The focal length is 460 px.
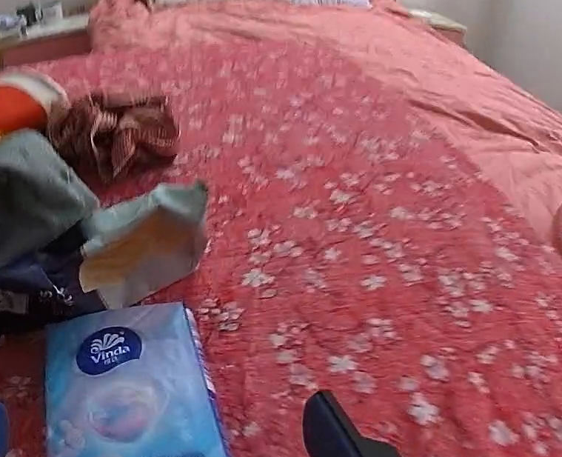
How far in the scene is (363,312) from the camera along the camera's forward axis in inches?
7.19

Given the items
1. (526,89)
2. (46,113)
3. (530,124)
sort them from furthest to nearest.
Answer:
(526,89) > (530,124) > (46,113)

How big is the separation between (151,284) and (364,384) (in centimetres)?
9.0

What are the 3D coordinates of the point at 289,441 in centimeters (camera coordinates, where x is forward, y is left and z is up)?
(13.6, -0.5, -6.7)

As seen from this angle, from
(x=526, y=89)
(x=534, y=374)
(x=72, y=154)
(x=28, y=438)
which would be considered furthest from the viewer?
(x=526, y=89)

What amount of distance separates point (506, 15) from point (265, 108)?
9.880 ft

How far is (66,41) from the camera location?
1619 mm

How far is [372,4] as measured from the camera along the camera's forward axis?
2012 millimetres

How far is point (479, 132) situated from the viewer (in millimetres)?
986

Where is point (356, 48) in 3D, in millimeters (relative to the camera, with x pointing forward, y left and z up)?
(1421, -274, 587)

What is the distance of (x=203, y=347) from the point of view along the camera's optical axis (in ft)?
0.53

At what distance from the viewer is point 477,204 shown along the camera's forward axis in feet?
0.85

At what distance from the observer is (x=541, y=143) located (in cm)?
100.8

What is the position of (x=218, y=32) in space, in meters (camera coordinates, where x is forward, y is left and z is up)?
(1.435, 0.178, 0.659)

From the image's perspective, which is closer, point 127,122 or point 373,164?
point 127,122

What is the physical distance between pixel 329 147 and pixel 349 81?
13.8 centimetres

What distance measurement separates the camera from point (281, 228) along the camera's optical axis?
0.22 metres

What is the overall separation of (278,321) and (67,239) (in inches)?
3.32

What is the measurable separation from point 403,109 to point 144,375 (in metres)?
0.31

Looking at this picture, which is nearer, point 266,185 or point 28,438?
point 28,438

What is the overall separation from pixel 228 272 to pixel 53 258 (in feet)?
0.25

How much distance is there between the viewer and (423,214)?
9.53 inches

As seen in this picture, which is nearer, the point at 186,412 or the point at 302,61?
the point at 186,412
